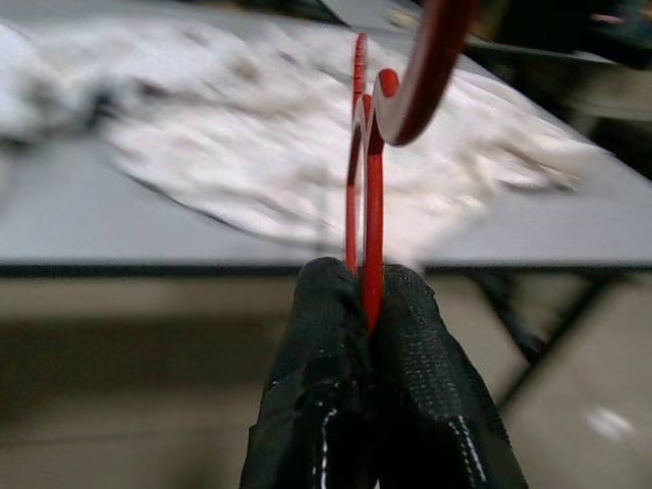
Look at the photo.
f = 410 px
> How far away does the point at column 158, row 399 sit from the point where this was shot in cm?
88.5
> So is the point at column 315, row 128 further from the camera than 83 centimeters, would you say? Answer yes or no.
no
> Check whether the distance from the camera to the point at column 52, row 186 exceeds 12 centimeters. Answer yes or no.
yes
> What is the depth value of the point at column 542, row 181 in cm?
41.2
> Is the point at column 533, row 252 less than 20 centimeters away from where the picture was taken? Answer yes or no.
no
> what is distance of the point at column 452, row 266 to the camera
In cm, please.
30.4
